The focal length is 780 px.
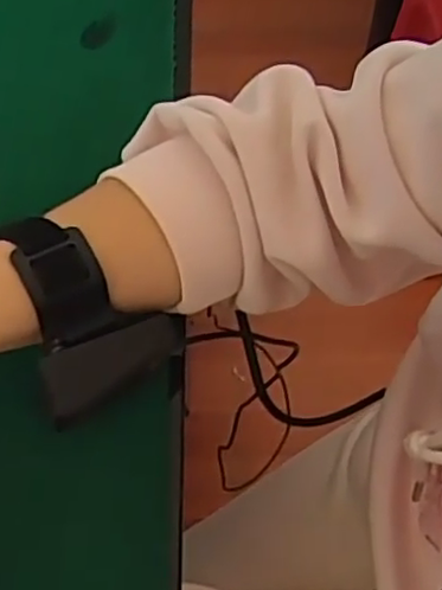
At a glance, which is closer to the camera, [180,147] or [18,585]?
[180,147]

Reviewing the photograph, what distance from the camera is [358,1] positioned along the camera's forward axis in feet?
4.50

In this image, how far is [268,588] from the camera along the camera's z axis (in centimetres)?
58.2

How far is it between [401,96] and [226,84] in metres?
1.03

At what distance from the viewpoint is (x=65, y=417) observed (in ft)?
1.18

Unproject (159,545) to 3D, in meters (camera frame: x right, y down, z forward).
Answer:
(-0.039, 0.160, 0.511)

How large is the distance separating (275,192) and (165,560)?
0.864 ft

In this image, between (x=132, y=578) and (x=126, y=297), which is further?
(x=132, y=578)

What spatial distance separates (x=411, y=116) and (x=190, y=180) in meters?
0.11

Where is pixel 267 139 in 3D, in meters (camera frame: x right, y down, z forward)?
(0.023, -0.076, 0.376)

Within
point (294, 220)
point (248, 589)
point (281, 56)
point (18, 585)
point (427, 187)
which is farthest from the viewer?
point (281, 56)

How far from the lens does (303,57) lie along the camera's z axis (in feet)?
4.60

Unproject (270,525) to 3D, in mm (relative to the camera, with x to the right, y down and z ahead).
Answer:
(38, 174, 598)

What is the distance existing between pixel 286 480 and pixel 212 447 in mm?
511

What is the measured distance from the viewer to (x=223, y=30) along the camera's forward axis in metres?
1.39

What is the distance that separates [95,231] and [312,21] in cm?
113.5

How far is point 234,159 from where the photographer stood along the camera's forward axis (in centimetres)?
37.9

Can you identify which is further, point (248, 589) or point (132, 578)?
point (248, 589)

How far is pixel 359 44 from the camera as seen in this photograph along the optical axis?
139.5 centimetres

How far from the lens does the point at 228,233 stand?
38.8 cm

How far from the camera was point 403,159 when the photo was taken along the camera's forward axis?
35.5cm

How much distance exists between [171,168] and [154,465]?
0.702ft

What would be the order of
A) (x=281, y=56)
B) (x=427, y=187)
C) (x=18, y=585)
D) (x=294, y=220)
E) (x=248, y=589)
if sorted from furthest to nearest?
(x=281, y=56), (x=248, y=589), (x=18, y=585), (x=294, y=220), (x=427, y=187)
